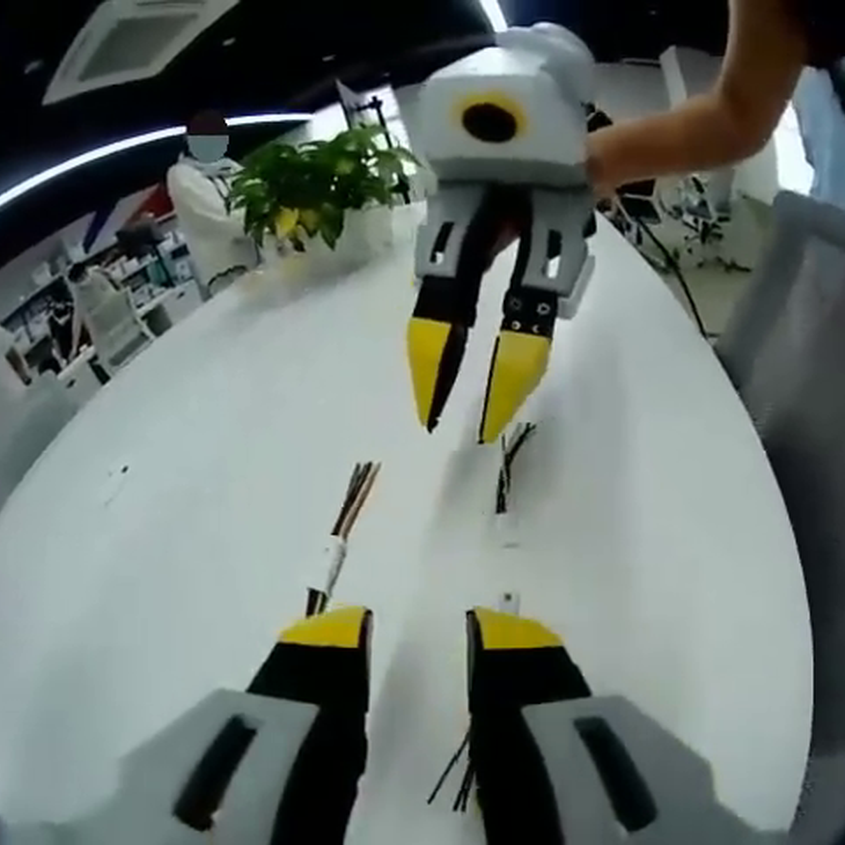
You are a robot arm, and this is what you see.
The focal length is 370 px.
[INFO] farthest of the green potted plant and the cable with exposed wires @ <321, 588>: The green potted plant.
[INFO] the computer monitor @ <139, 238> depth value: 289.5cm.
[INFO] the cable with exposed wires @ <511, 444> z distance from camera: 22.8cm.
